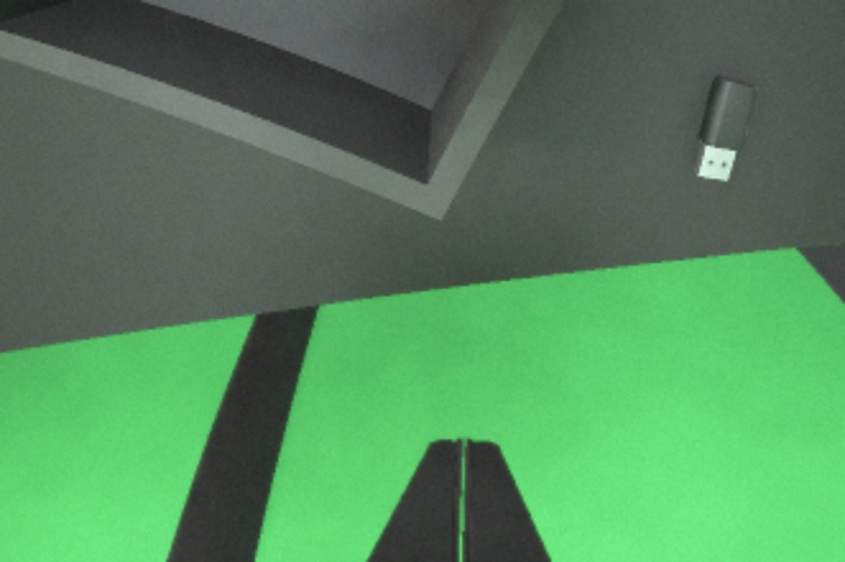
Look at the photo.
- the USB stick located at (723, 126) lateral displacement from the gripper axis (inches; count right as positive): 3.2
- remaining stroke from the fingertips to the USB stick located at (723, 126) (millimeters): 112
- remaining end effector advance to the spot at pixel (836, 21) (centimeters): 12.4
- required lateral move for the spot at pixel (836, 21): right
